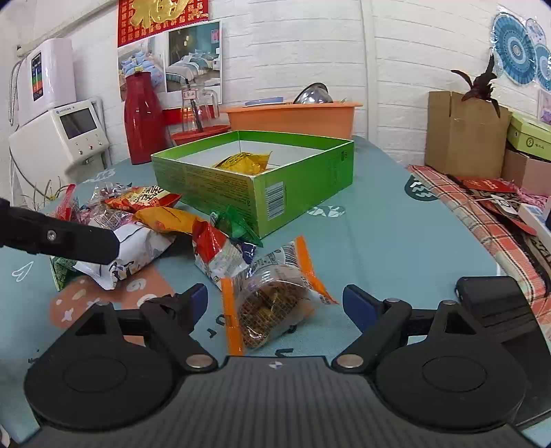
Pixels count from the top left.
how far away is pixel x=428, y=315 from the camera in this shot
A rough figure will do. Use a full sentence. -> Seen from the camera, pixel x=428, y=315 lies at a depth of 8 cm.
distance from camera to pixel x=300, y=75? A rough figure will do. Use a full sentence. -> Pixel x=300, y=75 is at a depth of 68 cm.
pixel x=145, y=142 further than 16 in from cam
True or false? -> True
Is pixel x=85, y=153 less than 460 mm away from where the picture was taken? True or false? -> False
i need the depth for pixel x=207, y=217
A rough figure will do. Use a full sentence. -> Seen from the camera, pixel x=207, y=217 lies at a depth of 32 cm.
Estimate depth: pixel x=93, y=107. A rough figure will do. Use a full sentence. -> The distance between the lens and pixel x=93, y=107 is 73 cm.
